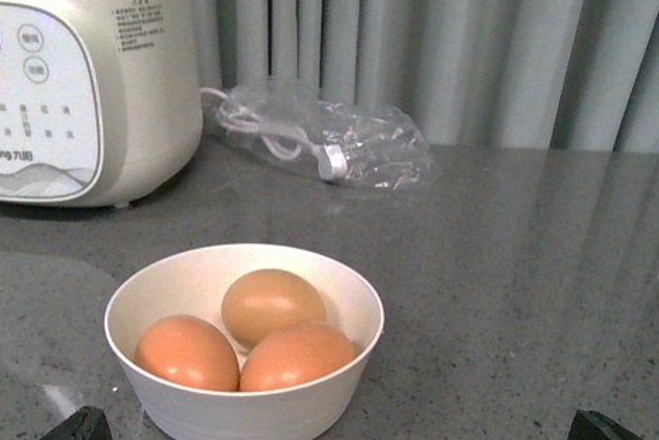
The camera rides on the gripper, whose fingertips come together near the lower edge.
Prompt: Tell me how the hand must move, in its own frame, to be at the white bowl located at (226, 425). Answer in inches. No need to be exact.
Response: Left: 1 inch, down: 3 inches, forward: 3 inches.

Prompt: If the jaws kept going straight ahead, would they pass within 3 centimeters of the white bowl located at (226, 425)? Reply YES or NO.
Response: NO.

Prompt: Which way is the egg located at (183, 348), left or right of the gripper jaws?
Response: Left.

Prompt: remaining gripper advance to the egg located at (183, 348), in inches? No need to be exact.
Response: 4 inches.

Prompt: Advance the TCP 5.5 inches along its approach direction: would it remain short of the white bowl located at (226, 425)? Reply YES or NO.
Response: NO.

